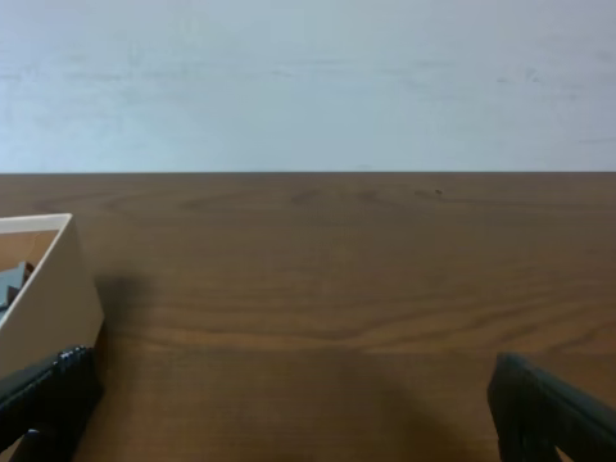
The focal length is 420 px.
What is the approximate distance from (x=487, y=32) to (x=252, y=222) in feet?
1.207

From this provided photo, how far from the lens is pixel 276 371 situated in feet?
0.997

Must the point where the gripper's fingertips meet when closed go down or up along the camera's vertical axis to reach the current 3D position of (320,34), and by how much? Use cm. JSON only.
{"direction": "up", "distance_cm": 27.7}

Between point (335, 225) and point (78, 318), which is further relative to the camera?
point (335, 225)

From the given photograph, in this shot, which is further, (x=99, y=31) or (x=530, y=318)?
(x=99, y=31)

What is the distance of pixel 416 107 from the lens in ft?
1.837

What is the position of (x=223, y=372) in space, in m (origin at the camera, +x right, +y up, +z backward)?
(-0.062, -0.104, -0.301)

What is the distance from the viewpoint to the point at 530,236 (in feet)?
1.528

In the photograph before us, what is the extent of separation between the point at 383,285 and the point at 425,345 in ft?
0.252

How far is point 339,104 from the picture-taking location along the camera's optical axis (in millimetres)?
557

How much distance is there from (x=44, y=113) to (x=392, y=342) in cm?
54.6

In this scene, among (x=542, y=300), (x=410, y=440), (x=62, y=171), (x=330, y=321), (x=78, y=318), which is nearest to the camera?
(x=410, y=440)

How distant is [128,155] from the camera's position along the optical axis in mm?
589

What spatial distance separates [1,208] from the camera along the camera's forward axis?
50.8 cm

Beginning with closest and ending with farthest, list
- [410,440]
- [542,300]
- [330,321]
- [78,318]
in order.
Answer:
[410,440], [78,318], [330,321], [542,300]

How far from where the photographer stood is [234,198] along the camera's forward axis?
53.5 centimetres

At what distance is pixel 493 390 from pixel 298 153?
52.0 cm

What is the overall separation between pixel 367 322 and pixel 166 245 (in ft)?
0.752

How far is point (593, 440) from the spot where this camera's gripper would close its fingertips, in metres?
0.057

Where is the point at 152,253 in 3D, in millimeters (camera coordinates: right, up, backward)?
(-163, -23, -428)

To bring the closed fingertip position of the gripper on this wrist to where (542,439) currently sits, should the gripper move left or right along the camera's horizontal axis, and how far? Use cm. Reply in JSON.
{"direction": "right", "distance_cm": 4.9}

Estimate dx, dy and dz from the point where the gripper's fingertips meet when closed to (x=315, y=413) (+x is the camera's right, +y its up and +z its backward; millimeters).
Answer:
(9, -86, -180)

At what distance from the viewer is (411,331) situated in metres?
0.342

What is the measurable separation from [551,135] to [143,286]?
0.560 meters

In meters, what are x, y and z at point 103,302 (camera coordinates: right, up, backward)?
(-0.183, -0.063, -0.362)

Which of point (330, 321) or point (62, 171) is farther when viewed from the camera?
point (62, 171)

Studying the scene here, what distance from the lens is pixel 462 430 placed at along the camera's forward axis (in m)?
0.268
